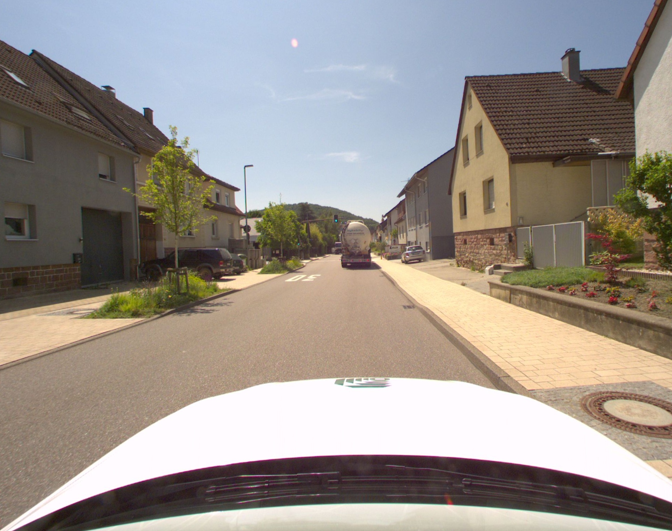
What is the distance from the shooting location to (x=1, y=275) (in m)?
12.2

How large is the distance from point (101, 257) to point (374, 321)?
51.7 feet

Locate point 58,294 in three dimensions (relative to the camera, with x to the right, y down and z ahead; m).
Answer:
(-10.62, 1.06, 13.89)

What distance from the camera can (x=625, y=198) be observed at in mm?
5039

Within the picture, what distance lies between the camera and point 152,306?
31.1 ft

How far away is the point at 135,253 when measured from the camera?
18.8 meters

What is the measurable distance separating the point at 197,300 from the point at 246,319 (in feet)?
12.6

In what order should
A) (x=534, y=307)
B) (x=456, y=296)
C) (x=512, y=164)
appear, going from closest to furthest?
(x=534, y=307) → (x=456, y=296) → (x=512, y=164)

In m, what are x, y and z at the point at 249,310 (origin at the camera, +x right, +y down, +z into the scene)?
(-2.26, 1.18, 9.35)

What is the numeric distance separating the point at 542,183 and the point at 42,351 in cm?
1492

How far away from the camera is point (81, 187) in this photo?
1529 cm

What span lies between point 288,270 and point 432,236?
12.0m

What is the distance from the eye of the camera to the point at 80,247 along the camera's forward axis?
15201 millimetres

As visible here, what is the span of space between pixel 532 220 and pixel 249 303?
1075 centimetres

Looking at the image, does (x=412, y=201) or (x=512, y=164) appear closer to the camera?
(x=512, y=164)

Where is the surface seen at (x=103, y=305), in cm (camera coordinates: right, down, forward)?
(-686, 117, 1065)

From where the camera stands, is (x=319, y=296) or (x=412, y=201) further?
(x=412, y=201)

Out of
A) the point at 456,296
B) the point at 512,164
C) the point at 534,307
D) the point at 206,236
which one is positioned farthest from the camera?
the point at 206,236

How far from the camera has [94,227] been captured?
16791 millimetres

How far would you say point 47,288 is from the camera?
13.8m

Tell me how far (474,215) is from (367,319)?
1158cm

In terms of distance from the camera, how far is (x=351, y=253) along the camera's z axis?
2730 centimetres

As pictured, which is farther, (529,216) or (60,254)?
(60,254)
